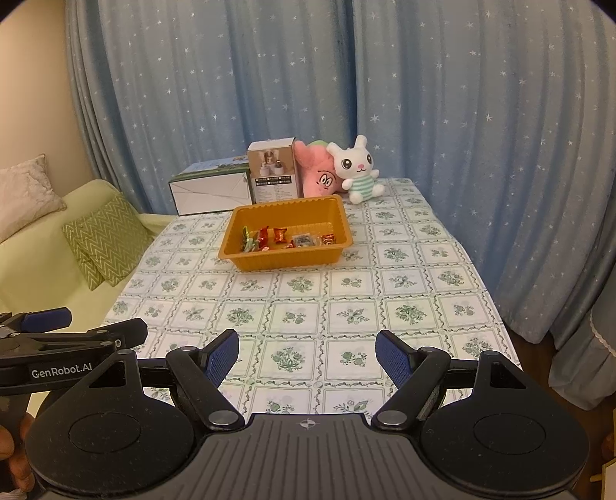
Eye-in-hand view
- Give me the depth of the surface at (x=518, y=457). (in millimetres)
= 36
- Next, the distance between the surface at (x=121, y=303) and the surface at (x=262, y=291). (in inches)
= 13.7
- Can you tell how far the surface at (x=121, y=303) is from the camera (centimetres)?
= 56.7
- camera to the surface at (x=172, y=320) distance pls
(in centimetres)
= 52.0
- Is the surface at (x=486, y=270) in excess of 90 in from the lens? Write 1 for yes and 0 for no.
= 0
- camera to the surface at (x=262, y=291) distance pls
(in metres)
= 0.564
